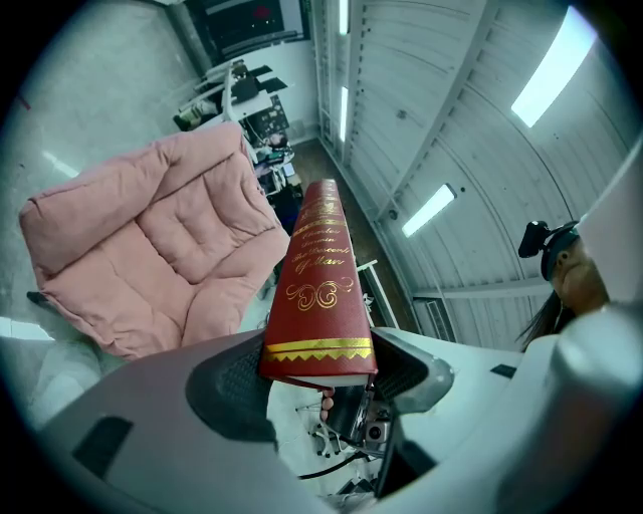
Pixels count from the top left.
> How much distance separates the camera from the book near column 319, row 292?
Approx. 10 cm
> How much distance separates the camera from the spot at column 338, row 150?
Approx. 386 cm
> How much distance separates the camera from the spot at column 286, row 354?
Approx. 7 cm
> How much distance separates the camera from the spot at column 282, row 151?
Approx. 171 cm
> How much distance separates the camera from the spot at column 452, row 296?
Approx. 199 cm
> How much distance separates the camera from the spot at column 341, row 360?
Approx. 7 cm
